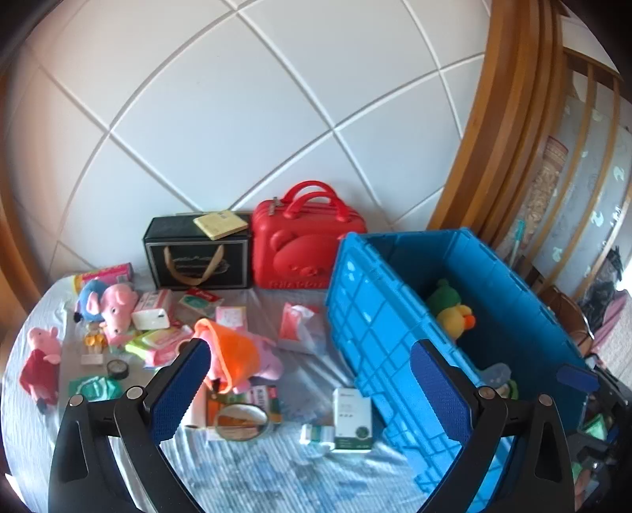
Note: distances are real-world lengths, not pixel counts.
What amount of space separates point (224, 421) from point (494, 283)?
703mm

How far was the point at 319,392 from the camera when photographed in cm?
48.8

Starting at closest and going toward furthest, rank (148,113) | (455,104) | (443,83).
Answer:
(148,113) < (443,83) < (455,104)

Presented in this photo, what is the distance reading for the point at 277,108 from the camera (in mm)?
505

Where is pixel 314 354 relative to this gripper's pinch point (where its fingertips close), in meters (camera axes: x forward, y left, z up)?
(0.428, -0.008, -0.170)

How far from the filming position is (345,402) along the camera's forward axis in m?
0.447

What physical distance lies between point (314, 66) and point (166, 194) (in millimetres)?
511

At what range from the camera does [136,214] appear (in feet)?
1.832

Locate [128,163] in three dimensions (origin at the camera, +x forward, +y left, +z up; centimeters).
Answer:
(46.1, 47.9, 27.6)

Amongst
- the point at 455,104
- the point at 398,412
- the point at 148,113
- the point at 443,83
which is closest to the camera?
the point at 398,412

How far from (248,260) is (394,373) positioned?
452mm

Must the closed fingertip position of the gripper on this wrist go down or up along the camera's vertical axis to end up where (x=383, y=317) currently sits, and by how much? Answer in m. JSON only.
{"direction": "down", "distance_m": 0.036}

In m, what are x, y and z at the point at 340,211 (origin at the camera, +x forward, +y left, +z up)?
(0.600, -0.073, 0.146)

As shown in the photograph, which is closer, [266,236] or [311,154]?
[266,236]

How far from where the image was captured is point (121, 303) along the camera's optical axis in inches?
16.31

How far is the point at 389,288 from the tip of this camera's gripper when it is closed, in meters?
0.244

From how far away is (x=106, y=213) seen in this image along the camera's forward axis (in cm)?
51.4

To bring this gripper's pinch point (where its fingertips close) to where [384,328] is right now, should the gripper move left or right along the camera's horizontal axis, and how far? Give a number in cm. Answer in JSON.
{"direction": "right", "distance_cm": 11.0}

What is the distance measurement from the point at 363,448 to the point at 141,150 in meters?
0.846

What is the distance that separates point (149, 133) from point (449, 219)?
0.976 metres

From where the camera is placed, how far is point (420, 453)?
0.273 metres

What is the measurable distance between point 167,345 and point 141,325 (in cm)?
10.0

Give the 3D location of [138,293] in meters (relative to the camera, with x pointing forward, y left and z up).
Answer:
(0.543, 0.471, -0.066)

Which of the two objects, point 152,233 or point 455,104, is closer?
point 152,233

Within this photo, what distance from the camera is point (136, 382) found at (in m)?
0.396

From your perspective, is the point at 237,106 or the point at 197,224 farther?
the point at 197,224

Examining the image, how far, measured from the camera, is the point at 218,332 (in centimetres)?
39.6
